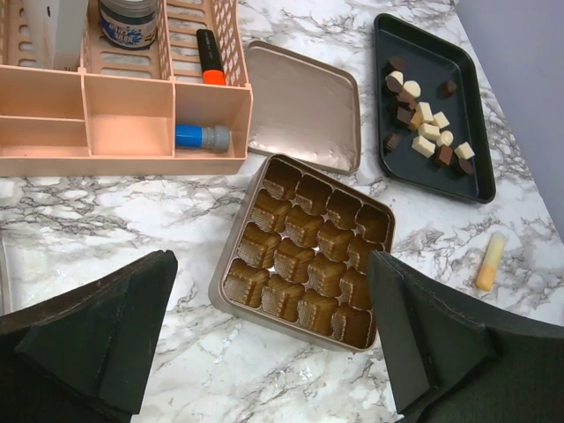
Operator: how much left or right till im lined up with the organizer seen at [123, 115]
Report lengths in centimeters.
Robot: 17.1 cm to the left
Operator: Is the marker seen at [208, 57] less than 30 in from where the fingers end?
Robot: Yes
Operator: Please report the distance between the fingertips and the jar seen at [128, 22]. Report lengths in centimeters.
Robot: 38.6 cm
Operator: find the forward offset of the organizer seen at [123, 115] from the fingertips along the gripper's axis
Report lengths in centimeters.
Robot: 24.8 cm
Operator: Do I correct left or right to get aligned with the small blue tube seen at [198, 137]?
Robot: Left
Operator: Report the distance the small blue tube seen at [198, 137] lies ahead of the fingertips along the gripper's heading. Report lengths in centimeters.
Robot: 25.0 cm
